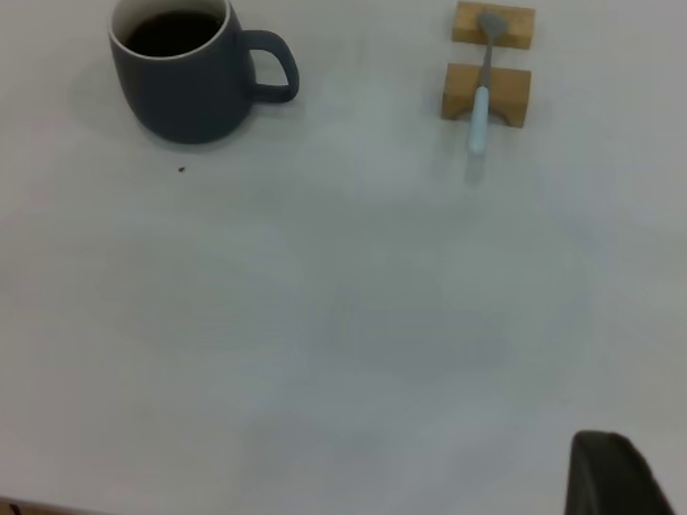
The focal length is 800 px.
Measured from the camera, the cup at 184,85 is 537 mm away.
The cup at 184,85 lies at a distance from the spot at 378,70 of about 166 mm.
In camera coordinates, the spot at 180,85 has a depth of 536 mm.
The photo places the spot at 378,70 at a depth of 629 mm.
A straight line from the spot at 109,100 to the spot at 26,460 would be 279 mm long.
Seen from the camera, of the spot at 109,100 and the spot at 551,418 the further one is the spot at 109,100.
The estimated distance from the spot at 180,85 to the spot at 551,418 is 321 mm.
